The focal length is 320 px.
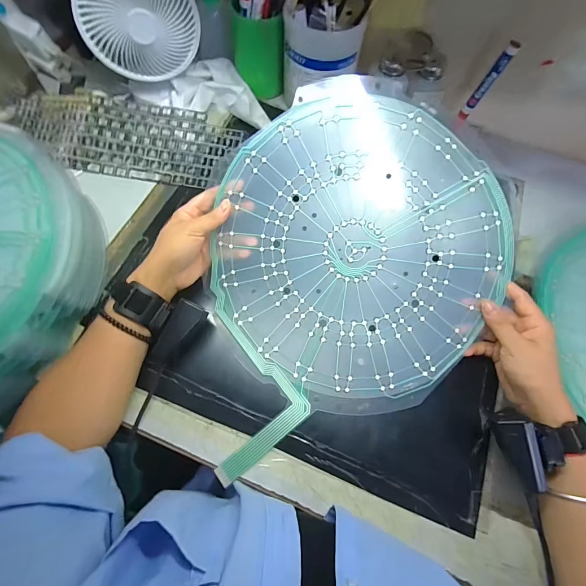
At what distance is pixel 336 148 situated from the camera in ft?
1.199

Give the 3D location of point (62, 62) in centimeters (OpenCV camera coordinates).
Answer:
(-37.4, -37.4, 51.4)

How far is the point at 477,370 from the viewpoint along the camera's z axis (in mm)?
383

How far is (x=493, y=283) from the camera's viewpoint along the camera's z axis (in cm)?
36.3

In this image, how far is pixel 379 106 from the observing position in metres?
0.354

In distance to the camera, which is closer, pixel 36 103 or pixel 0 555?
pixel 0 555

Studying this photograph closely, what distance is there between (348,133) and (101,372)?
14.40 inches

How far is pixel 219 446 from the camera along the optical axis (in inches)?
13.34

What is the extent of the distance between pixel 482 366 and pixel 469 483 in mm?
130

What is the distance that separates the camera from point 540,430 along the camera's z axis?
0.302m

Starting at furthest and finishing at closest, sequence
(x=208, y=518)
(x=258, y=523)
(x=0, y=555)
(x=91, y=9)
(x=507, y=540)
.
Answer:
(x=91, y=9)
(x=507, y=540)
(x=208, y=518)
(x=258, y=523)
(x=0, y=555)

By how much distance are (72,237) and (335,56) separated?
417mm

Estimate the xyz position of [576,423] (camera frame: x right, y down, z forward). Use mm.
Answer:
(273, 125, 305)

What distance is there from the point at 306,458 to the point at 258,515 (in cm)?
9.5

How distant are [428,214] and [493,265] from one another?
0.093 metres

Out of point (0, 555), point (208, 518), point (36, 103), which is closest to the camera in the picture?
point (0, 555)

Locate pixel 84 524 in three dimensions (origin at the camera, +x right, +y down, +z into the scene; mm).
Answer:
(-154, 171, 234)

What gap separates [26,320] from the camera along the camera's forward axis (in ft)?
1.003

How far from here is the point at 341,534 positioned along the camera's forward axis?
25.7cm

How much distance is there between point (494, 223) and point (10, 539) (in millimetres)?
495

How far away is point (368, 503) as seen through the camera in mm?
327

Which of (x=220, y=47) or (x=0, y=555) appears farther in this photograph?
(x=220, y=47)
